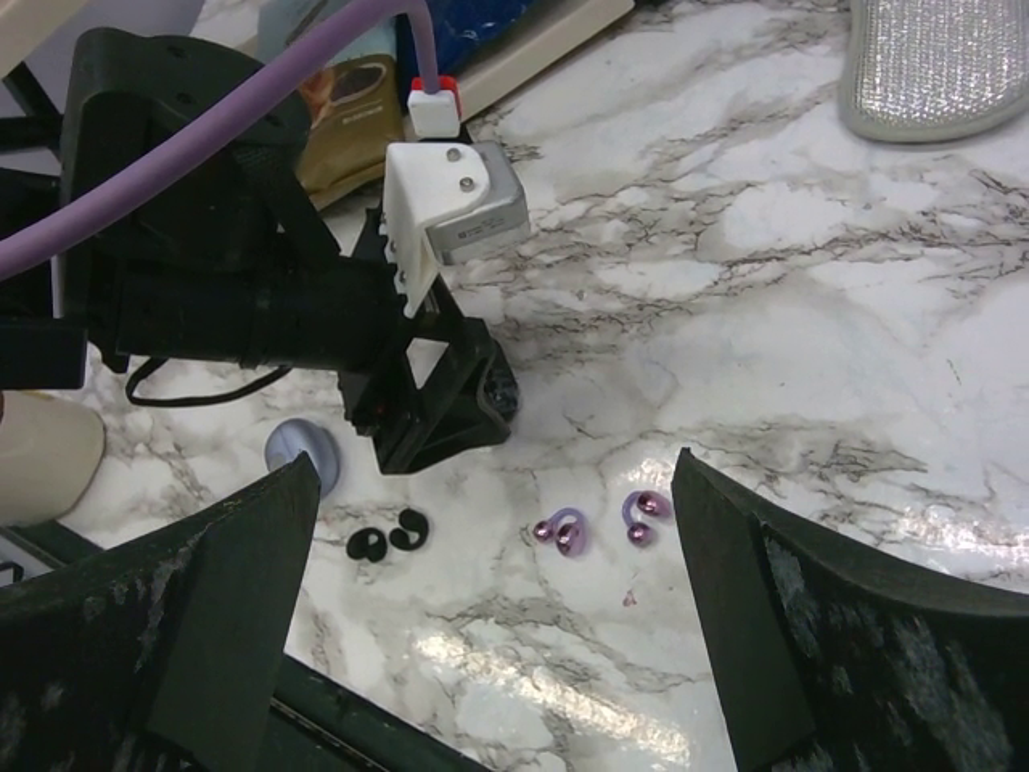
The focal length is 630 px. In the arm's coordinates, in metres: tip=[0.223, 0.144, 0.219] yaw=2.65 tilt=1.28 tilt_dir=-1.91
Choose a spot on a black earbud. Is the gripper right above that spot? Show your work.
Black earbud: at (412, 521)
Spot straight below the gripper: (691, 558)
Gap right in the image ≈ -0.166 m
Gap up in the image ≈ 0.031 m
Image right, in the arm's axes = (cos(yaw), sin(yaw)) = (cos(2.65), sin(2.65)) = (-0.882, 0.472)
Image up, in the arm's axes = (-sin(yaw), cos(yaw)) = (-0.472, -0.882)
Move = gap right · image right + gap up · image up = -0.166 · (-0.882, 0.472) + 0.031 · (-0.472, -0.882) = (0.132, -0.106) m
Target = tip + move = (0.223, 0.144) + (0.132, -0.106) = (0.355, 0.038) m
Distance to move = √(0.132² + (-0.106)²) = 0.169 m
Lined up (within 0.02 m)? 0.169 ≥ 0.02, so no
